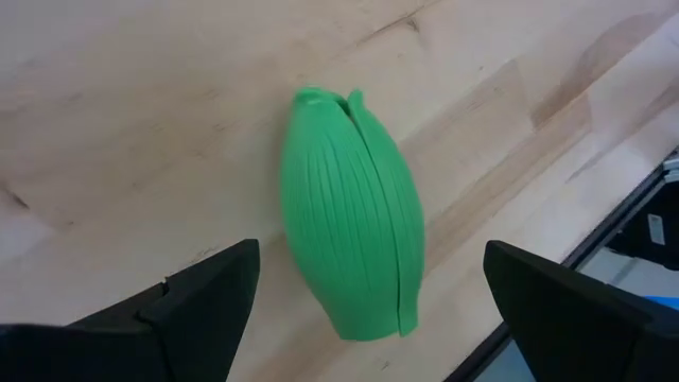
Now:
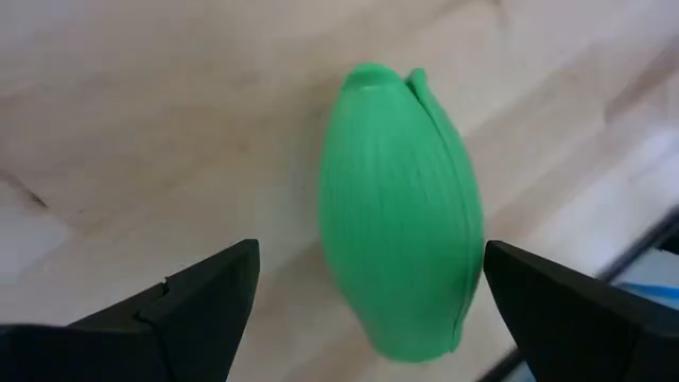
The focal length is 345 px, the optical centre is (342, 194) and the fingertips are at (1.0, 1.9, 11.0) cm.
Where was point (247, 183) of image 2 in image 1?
[212, 183]
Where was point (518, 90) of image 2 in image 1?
[446, 101]
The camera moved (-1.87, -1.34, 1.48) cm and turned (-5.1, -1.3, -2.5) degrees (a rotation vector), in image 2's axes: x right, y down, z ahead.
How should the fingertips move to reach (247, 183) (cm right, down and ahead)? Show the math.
Same point in image 1: (212, 183)
Lens distortion: small
Corrected for the turn = (212, 183) rotated by (5.1, 1.3, 2.5) degrees = (221, 147)
Disparity in y = 147 - 183 = -36 px
Pixels from centre = 147 - 194 = -47 px
Depth = (focal length * move down - pixels from centre * move ahead) / disparity = (345 * (-1.34) - (-47) * 1.48) / (-36) = (-462.3 - (-69.56)) / (-36) = -392.74 / (-36) = 10.9 cm
Right of the camera = (x - centre x) * depth / focal length = (247 - 342) * 10.9 / 345 = -3.0 cm
Down from the camera = (y - centre y) * depth / focal length = (183 - 194) * 10.9 / 345 = -0.3 cm
From the fingertips = (right, down, depth) - fingertips = (-3.0, -0.3, 10.9) - (1.0, 1.9, 11.0) = (-4.0, -2.2, -0.1) cm
Would the fingertips close on that exact spot? no
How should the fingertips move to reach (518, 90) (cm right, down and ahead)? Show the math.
Same point in image 1: (446, 101)
Lens distortion: small
Corrected for the turn = (446, 101) rotated by (5.1, 1.3, 2.5) degrees = (462, 71)
Disparity in x = 462 - 518 = -56 px
Pixels from centre = 462 - 342 = 120 px
Depth = (focal length * move right - pixels from centre * move ahead) / disparity = (345 * (-1.87) - 120 * 1.48) / (-56) = (-645.15 - 177.6) / (-56) = -822.75 / (-56) = 14.7 cm
Right of the camera = (x - centre x) * depth / focal length = (518 - 342) * 14.7 / 345 = 7.5 cm
Down from the camera = (y - centre y) * depth / focal length = (90 - 194) * 14.7 / 345 = -4.4 cm
From the fingertips = (right, down, depth) - fingertips = (7.5, -4.4, 14.7) - (1.0, 1.9, 11.0) = (6.5, -6.3, 3.7) cm
Would the fingertips close on that exact spot? no
